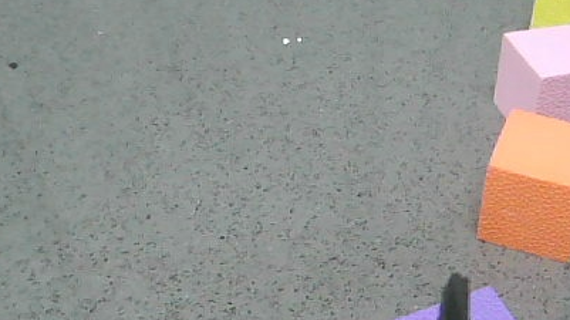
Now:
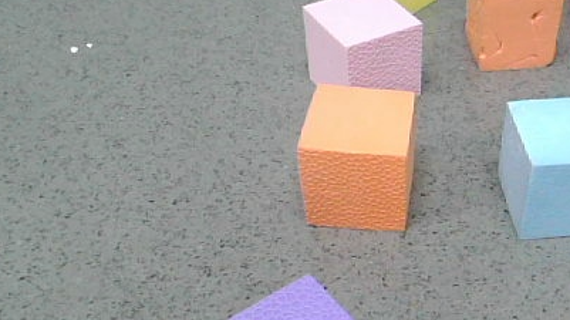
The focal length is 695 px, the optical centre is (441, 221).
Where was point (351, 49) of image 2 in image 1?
[546, 80]
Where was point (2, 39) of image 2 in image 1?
[226, 22]
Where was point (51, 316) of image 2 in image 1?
[243, 276]
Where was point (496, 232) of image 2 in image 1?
out of view
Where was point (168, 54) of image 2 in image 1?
[367, 58]
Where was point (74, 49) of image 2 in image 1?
[286, 40]
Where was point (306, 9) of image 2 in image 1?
[507, 36]
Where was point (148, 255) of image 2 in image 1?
[331, 238]
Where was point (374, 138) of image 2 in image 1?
[563, 168]
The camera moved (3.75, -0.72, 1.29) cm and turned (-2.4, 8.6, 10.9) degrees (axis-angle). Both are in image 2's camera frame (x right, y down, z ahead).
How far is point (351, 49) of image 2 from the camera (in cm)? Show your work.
Same point in image 1: (546, 80)
Lens distortion: small
Without the rotation = (546, 80) rotated by (2.4, -8.6, -10.9) degrees = (411, 43)
Parallax in x = 411 - 351 = 60 px
Pixels from centre = 411 - 441 = -30 px
Depth = (focal length · move right - pixels from centre · move ahead) / parallax = (695 · 3.75 - (-30) · 1.29) / 60 = (2606.25 - (-38.7)) / 60 = 2644.95 / 60 = 44.1 cm
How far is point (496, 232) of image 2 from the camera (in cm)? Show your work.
Same point in image 1: out of view, so can't triangulate
Estimated depth ≈ 41.7 cm
